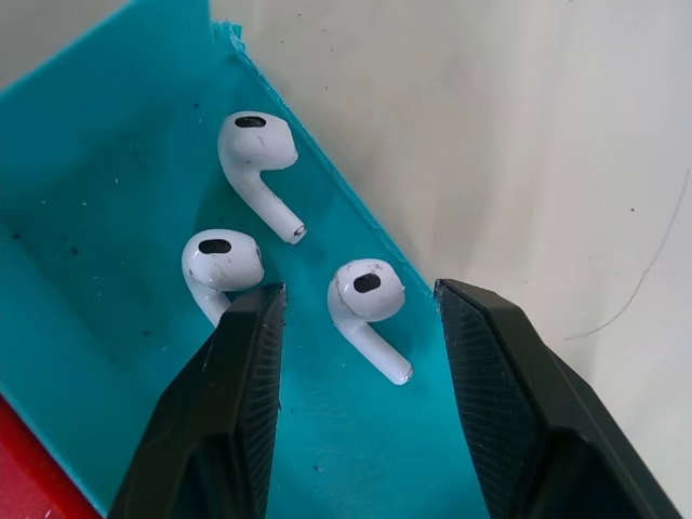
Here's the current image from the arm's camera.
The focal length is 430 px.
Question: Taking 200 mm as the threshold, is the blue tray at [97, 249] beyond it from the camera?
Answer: No.

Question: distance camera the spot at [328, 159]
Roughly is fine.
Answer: 12 cm.

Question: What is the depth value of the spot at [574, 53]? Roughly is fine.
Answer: 13 cm.

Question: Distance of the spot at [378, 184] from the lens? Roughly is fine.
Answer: 12 cm.

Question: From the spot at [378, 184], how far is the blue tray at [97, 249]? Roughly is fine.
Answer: 7 cm.

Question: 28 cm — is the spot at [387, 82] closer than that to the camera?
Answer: Yes.

